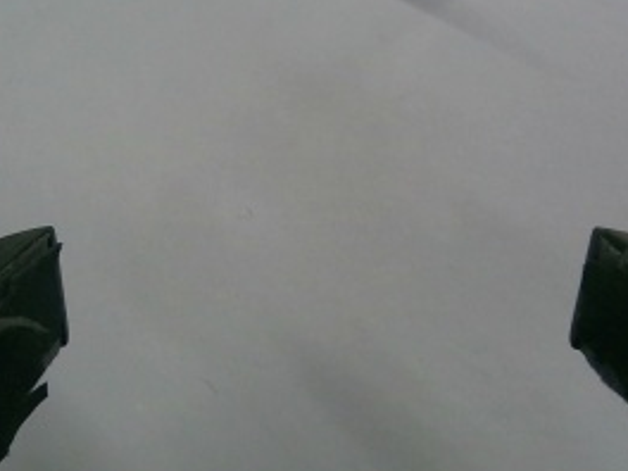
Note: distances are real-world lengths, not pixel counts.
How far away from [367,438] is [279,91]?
138mm

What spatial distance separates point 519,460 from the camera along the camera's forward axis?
0.159 meters

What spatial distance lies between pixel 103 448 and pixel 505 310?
135 millimetres

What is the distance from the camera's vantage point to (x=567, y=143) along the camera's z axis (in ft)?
0.693

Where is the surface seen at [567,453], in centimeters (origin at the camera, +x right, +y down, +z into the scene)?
(7.4, 6.4, 16.1)

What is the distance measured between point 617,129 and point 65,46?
0.775 feet

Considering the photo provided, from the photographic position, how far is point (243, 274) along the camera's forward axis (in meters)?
0.179

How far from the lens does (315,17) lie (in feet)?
0.774

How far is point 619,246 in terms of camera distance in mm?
84

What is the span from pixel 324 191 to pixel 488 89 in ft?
0.283

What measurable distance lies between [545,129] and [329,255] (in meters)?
0.104

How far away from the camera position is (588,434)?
164mm

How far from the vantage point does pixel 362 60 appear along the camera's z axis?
225 millimetres

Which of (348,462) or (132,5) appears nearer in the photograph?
(348,462)

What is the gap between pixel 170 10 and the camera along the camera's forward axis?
0.767ft

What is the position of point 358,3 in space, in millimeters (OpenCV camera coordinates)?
(20, -109, 241)

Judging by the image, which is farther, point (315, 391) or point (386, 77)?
point (386, 77)

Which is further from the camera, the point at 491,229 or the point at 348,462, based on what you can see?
the point at 491,229

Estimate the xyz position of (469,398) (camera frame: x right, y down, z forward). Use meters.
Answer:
(0.048, 0.050, 0.166)

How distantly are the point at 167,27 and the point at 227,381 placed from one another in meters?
0.161

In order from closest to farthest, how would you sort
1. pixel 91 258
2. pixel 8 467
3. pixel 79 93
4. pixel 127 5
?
pixel 8 467 → pixel 91 258 → pixel 79 93 → pixel 127 5

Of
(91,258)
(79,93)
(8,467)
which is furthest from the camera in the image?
(79,93)

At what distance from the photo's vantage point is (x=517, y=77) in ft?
0.740
